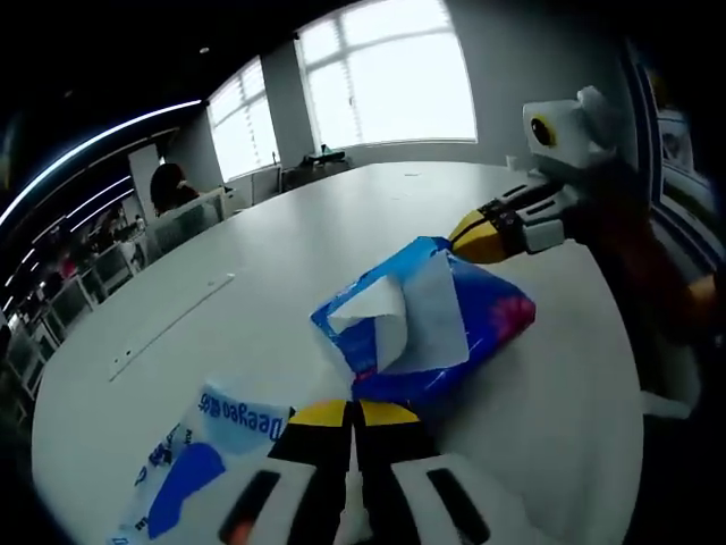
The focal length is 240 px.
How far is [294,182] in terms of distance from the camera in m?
2.48

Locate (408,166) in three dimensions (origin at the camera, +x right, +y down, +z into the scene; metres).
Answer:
(0.299, -0.734, 1.306)

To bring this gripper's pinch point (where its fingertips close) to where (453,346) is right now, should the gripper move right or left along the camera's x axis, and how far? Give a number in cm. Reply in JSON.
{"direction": "right", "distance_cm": 4.7}

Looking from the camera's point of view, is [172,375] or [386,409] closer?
[386,409]

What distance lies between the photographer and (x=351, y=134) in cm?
218.0

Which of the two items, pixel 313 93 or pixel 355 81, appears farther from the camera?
pixel 313 93

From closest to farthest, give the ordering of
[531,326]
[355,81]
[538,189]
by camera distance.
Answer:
[538,189] → [531,326] → [355,81]

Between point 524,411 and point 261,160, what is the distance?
398.5cm

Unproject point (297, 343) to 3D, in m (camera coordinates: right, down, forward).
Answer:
(-0.061, 0.055, 0.228)

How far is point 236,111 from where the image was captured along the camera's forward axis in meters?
2.82

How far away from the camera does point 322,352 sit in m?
0.21

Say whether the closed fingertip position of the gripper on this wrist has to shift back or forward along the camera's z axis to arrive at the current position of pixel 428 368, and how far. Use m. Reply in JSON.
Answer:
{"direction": "back", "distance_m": 0.020}

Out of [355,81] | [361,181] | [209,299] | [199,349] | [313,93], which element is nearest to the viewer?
[199,349]

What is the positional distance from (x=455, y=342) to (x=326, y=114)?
2.90 meters

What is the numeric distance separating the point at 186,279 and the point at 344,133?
2438 mm

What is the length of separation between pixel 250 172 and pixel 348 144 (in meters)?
2.10

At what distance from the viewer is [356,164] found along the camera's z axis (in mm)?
2272

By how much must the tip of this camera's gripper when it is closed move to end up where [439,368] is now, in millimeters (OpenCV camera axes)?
(40, -13, -21)

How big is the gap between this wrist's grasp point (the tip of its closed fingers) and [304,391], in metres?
0.08

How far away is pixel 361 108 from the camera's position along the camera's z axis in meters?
1.93

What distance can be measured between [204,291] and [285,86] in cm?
312.1

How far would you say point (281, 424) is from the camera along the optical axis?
128 mm

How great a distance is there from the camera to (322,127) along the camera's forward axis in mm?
2310

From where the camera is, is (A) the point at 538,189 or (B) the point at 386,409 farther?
(A) the point at 538,189

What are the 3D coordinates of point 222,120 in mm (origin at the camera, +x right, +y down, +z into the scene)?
(-2511, -3058, 3080)

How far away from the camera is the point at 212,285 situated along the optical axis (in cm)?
37.6

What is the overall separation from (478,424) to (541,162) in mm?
219
